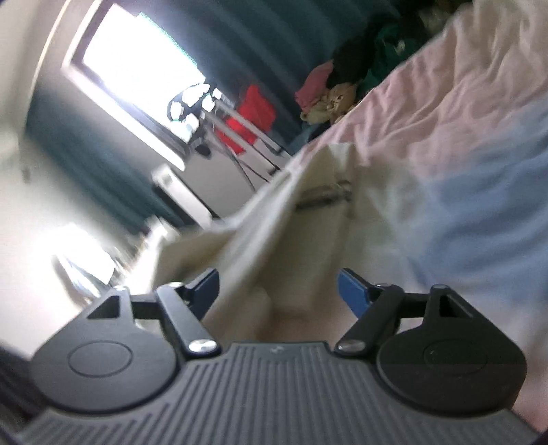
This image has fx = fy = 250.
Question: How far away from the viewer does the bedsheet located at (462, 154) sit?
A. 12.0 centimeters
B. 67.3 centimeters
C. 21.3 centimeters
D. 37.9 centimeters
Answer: C. 21.3 centimeters

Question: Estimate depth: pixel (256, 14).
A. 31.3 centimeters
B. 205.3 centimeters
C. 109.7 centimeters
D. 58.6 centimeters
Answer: C. 109.7 centimeters

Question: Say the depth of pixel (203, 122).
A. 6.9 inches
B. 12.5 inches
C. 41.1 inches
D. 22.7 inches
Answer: C. 41.1 inches

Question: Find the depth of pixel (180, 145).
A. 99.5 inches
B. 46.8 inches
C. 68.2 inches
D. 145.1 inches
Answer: C. 68.2 inches

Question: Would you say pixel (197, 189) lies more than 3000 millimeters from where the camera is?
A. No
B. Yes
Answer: A. No

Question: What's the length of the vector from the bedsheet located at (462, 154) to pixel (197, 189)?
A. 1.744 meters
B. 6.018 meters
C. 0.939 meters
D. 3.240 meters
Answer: A. 1.744 meters

